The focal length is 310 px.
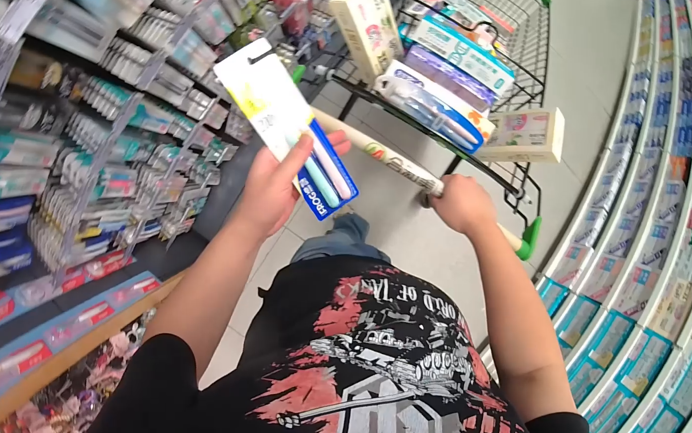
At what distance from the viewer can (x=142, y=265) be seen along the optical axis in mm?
801

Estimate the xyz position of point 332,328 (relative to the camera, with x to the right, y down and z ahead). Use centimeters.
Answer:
(-1.4, 11.9, 31.4)

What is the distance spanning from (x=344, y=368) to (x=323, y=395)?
0.039 m

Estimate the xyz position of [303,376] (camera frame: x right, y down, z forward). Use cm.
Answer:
(-3.1, 12.1, 21.1)

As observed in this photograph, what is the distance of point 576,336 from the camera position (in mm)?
935

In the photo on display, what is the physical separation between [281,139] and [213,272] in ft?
0.565

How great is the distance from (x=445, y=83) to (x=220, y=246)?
20.21 inches

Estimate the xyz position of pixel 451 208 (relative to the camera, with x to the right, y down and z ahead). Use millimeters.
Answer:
(162, -15, 459)

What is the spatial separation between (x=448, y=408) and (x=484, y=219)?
11.11 inches

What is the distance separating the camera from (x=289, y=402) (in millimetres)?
185

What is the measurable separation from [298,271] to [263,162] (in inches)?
11.47

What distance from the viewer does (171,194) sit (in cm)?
86.5

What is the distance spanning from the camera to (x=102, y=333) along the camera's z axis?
578 mm

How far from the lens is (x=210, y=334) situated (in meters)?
0.328

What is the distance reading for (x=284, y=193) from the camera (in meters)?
0.340

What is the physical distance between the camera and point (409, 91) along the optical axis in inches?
21.02

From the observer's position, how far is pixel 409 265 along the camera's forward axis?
136.8cm

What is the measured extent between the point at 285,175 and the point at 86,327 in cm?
56.1
